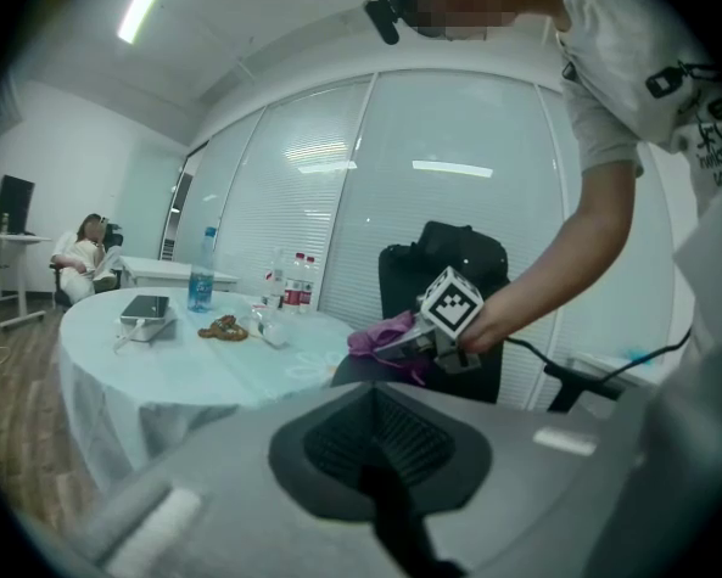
Of the two, pixel (527, 370) and pixel (488, 332), which is closest to the camera?
pixel (488, 332)
Camera-to-pixel (213, 389) range?
roughly 168 millimeters
Find the distance between pixel (279, 166) and the camera.
roughly 1100 millimeters
Pixel (361, 125) or pixel (224, 398): which one is farther away from the camera?
pixel (361, 125)
Give an estimate of the distance between pixel (270, 224) and pixel (527, 370).
roughly 1602 millimeters
Based on this photo, what's the distance between pixel (224, 398) and pixel (213, 389)?
roughly 22 millimeters
please estimate depth for pixel (270, 224)
roughly 1084 millimeters
